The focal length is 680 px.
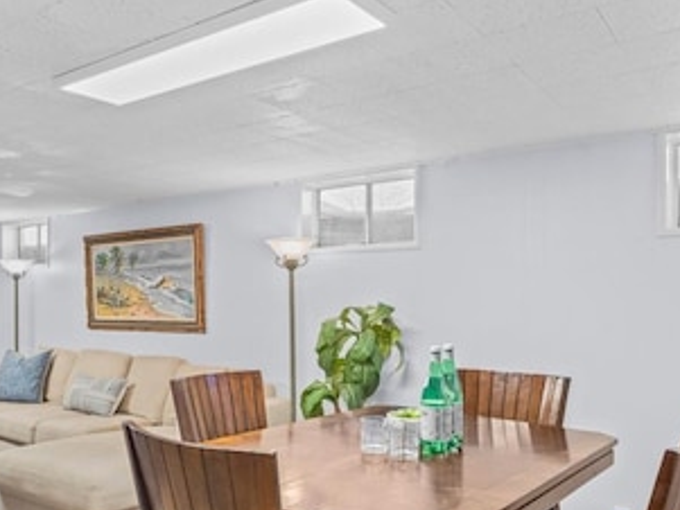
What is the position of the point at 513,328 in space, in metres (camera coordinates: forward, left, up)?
(3.83, -0.93, -0.41)

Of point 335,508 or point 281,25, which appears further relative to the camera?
point 281,25

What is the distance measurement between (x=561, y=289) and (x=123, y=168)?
2.64 meters

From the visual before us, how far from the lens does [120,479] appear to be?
10.8 ft

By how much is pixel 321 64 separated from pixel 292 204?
93.3 inches

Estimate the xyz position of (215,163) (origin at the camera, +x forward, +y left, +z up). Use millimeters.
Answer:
(4080, 756, 542)

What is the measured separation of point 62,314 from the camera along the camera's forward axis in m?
6.35

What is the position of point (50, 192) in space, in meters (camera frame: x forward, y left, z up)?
(5.03, 2.20, 0.47)

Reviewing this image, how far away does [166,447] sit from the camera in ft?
4.52

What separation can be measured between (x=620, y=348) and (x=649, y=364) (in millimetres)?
148

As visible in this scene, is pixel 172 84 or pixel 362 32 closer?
pixel 362 32

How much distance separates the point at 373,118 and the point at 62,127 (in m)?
1.46

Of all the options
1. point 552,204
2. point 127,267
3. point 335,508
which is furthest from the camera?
point 127,267

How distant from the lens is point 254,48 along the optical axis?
2.31 meters

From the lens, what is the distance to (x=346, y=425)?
8.33 ft

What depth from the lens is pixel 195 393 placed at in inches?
97.3

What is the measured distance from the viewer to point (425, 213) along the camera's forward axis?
4184 millimetres

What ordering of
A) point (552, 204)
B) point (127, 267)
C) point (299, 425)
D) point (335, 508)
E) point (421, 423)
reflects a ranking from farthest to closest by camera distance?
point (127, 267) > point (552, 204) > point (299, 425) > point (421, 423) > point (335, 508)

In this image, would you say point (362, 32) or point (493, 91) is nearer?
point (362, 32)

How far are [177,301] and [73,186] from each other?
1230 mm

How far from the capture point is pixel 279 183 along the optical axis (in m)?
4.82

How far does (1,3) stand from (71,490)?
7.66ft

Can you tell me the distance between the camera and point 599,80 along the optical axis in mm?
2733
